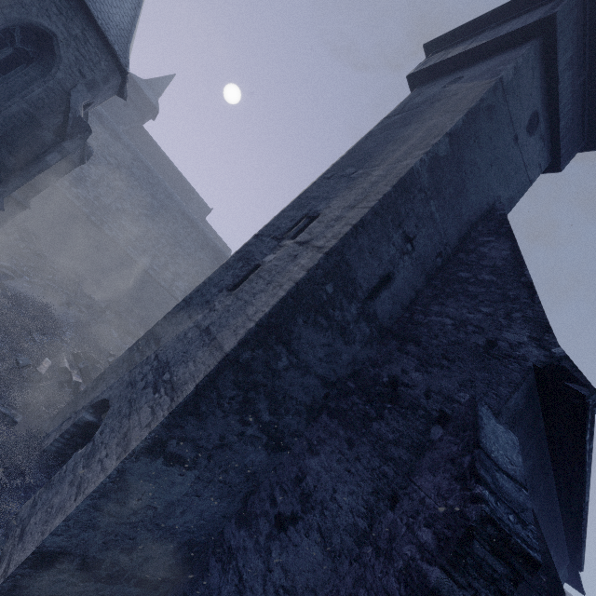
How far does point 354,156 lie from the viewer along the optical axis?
7840 mm

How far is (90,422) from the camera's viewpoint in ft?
19.1

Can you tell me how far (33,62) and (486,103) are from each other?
11.1 m

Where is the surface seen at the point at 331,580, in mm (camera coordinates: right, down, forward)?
(443, 3686, 3887)

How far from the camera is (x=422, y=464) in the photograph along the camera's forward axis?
420 centimetres

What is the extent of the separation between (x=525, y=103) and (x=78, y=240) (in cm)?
2331

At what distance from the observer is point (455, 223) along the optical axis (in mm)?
6664

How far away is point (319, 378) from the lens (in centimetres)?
560

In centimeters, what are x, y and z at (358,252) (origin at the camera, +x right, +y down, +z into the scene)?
(110, -81, 537)

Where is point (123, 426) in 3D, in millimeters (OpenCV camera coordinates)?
(-2705, 1998, 4617)

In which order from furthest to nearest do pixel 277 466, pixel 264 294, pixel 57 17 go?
pixel 57 17 → pixel 277 466 → pixel 264 294

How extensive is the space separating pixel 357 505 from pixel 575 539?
945 cm

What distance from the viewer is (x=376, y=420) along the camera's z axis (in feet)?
16.8

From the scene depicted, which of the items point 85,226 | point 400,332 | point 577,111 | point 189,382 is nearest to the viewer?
point 189,382

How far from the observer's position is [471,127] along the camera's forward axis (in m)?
6.17

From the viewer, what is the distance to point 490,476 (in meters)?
3.26

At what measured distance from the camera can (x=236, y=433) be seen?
16.1ft

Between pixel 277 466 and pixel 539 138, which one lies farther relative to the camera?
pixel 539 138

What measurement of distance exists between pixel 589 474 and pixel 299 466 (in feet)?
17.4

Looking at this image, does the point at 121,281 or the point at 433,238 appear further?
the point at 121,281

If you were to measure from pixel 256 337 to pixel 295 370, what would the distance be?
1057mm

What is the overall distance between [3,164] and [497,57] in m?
12.9
